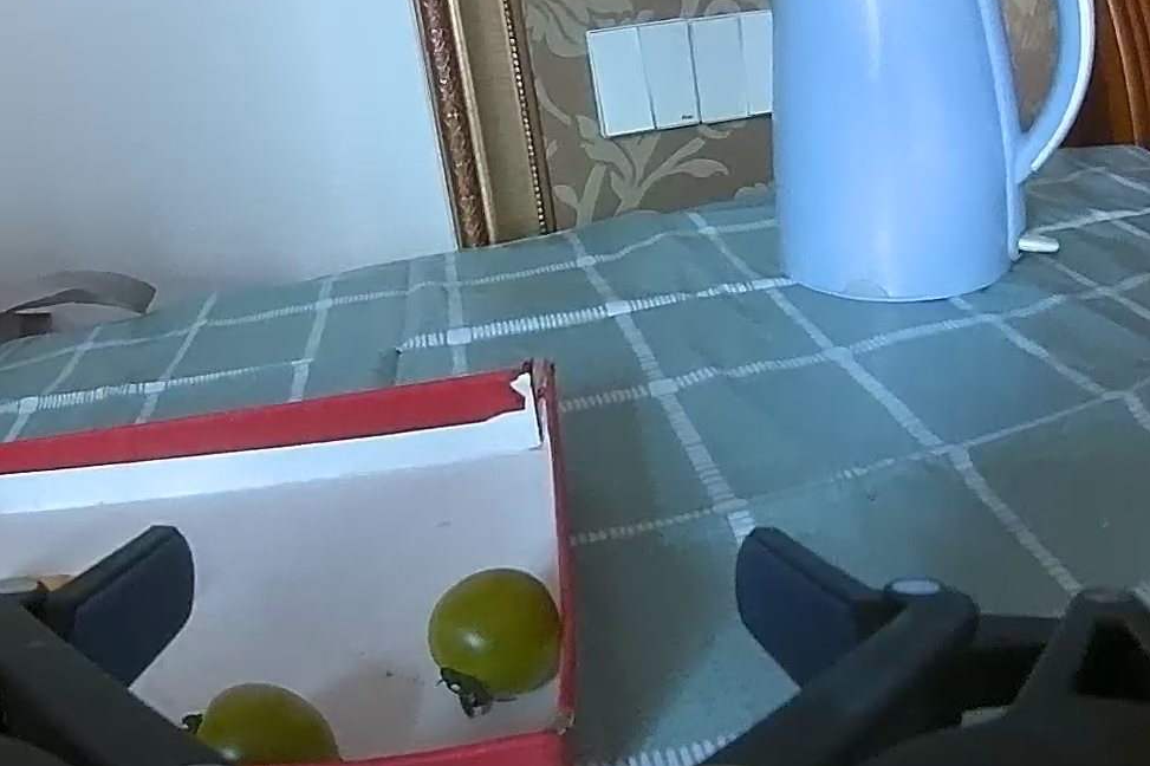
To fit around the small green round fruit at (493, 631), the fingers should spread 3.5 centimetres.
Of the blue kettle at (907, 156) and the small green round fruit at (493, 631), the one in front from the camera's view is the small green round fruit.
